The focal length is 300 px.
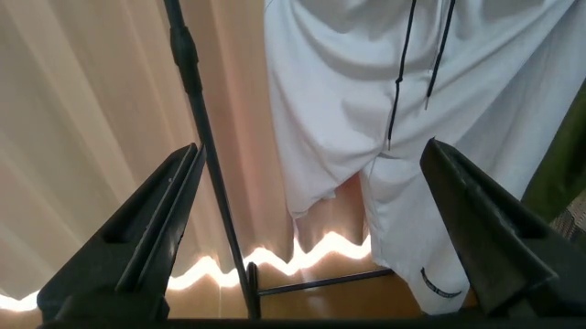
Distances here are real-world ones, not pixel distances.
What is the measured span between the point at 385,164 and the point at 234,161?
454 millimetres

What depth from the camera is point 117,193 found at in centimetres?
83.7

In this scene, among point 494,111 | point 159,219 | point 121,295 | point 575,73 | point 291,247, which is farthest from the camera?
point 291,247

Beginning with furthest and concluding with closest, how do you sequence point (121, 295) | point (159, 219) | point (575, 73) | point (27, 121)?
point (27, 121) → point (575, 73) → point (159, 219) → point (121, 295)

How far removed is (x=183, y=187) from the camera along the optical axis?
0.421 ft

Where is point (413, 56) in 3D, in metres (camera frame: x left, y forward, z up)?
(-0.165, 0.392, 0.143)

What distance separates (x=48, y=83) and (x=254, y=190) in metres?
0.561

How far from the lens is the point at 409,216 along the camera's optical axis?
58.6 centimetres

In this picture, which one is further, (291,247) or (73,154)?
(291,247)

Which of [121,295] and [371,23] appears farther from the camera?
[371,23]

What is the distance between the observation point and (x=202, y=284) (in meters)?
1.055

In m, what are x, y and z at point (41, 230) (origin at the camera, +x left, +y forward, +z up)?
(0.711, 0.872, -0.191)

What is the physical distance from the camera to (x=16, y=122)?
0.661 meters

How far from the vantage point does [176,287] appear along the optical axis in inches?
41.36

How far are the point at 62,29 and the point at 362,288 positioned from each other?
3.426ft

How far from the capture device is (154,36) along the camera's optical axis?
0.612 meters

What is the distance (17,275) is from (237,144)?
2.834 ft

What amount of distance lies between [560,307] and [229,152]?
2.536 feet

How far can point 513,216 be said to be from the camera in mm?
106

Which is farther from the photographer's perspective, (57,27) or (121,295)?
(57,27)

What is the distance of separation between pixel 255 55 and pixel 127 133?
34.6 centimetres

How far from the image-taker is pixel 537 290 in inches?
3.42

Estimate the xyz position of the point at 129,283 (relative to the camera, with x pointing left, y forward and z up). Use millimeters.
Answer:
(46, 87, -34)
